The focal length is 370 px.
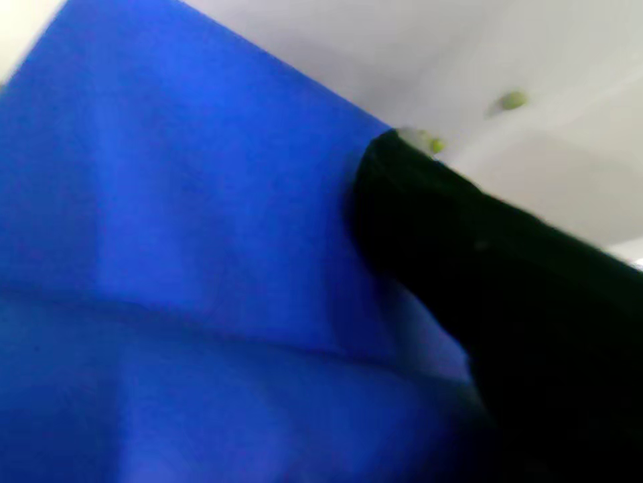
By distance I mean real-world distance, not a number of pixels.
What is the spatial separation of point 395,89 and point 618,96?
0.060 meters

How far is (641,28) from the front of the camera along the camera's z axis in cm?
8.5

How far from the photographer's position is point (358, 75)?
0.101 meters

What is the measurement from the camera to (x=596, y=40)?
0.290 ft

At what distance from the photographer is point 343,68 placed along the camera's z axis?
0.329 ft

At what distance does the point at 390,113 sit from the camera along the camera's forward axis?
0.112 meters

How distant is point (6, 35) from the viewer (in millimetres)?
90

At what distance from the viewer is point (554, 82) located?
3.92 inches

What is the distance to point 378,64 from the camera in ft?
0.319

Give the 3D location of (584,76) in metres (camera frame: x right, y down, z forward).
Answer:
(0.068, -0.042, 0.097)

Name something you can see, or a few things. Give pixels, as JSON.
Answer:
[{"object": "blue scraper", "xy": [151, 270]}]

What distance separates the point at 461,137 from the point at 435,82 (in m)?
0.025

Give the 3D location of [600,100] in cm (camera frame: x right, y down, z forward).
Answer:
(7.7, -3.9, 10.4)
